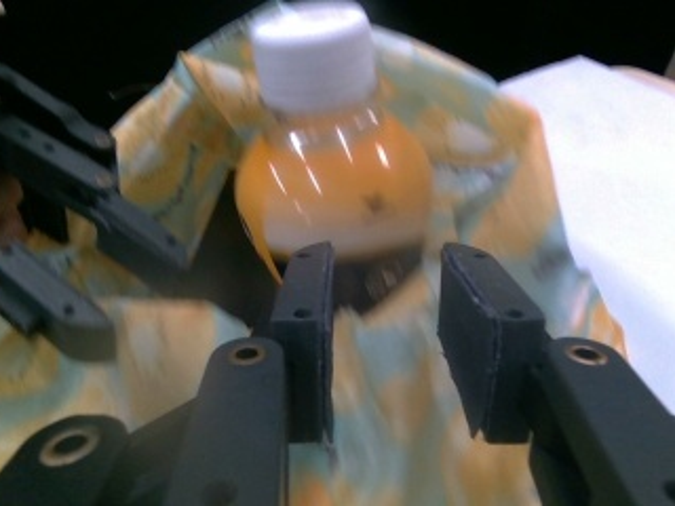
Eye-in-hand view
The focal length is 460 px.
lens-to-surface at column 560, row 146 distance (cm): 35.3
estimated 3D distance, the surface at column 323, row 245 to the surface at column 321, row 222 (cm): 1.0
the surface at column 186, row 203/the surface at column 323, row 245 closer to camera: surface at column 323, row 245
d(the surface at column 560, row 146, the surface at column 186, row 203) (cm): 28.4
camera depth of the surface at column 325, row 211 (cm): 11.9
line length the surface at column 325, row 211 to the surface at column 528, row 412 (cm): 6.7
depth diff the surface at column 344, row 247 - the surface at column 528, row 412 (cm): 4.1
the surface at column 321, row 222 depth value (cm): 11.8
